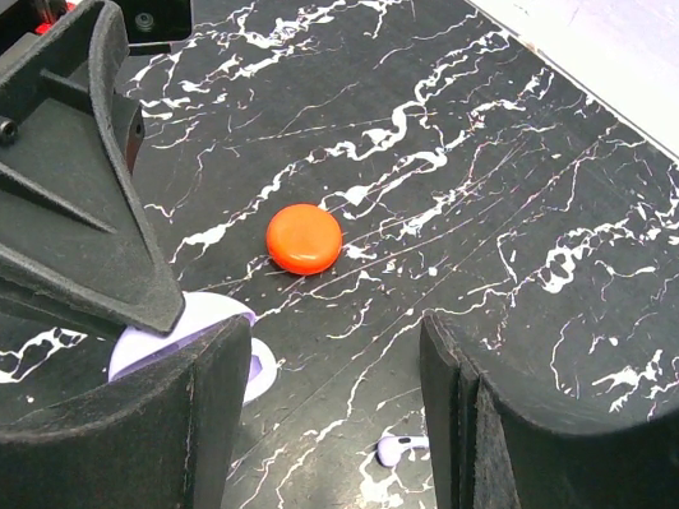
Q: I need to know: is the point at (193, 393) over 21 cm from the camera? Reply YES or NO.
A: NO
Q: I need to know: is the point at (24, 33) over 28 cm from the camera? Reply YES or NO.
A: NO
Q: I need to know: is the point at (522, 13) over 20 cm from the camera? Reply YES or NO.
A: YES
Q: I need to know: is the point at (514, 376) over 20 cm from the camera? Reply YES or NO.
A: NO
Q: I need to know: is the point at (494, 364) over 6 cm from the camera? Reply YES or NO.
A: YES
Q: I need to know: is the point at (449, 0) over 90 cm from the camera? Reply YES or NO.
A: NO
